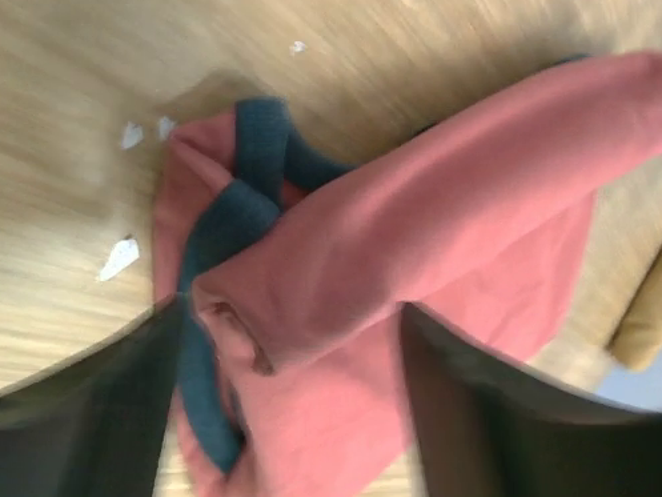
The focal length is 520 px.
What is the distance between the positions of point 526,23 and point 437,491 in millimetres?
212

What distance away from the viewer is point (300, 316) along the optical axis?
141 millimetres

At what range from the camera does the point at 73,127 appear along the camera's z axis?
0.449ft

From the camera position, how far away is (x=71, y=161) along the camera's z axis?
14.1 cm

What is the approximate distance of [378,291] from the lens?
0.151 metres

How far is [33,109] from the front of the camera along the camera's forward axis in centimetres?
12.9

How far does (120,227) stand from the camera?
16.0 centimetres

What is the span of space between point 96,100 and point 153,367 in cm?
7.5

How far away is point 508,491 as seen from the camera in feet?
0.239

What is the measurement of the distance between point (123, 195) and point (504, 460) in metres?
0.128

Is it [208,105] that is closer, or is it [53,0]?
[53,0]

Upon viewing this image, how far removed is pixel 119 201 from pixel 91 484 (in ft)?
0.320

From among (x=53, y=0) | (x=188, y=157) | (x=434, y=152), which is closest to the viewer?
(x=53, y=0)

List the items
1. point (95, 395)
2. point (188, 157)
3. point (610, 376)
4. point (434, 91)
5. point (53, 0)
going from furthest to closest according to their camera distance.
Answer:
1. point (610, 376)
2. point (434, 91)
3. point (188, 157)
4. point (53, 0)
5. point (95, 395)

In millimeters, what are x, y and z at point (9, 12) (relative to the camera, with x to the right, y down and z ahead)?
(-74, -54, 115)

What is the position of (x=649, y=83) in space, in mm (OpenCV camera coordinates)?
(134, -70, 224)

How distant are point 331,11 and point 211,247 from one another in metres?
0.087

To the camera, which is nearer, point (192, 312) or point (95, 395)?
point (95, 395)

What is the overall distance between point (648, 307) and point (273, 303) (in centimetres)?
60.5

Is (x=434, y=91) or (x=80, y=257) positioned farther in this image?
(x=434, y=91)

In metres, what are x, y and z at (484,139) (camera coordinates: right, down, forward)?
(0.055, -0.039, 0.190)

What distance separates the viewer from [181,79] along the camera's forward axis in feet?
0.491

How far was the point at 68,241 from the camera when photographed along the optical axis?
15.2 centimetres
